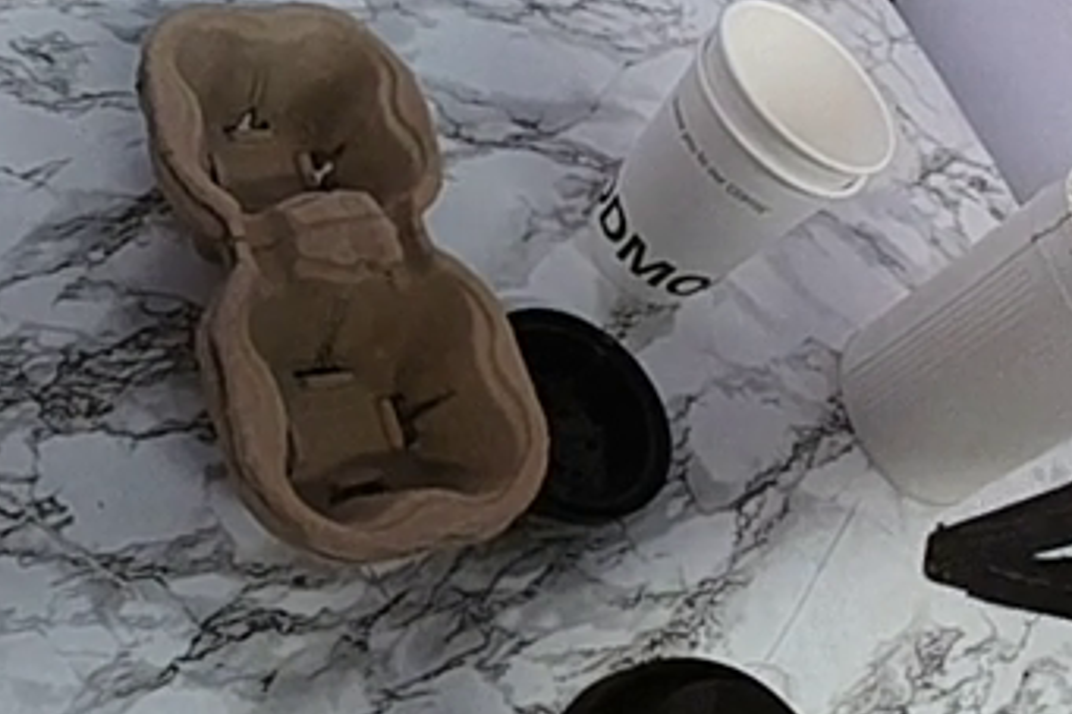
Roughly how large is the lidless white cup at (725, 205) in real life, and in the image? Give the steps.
Actual span ≈ 14.0 cm
Edge pixels: (659, 304), (837, 41)
Span in pixels = √((837 - 659)² + (304 - 41)²) = 318 px
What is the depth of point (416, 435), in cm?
36.5
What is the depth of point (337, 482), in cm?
34.7
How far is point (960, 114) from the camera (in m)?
0.752
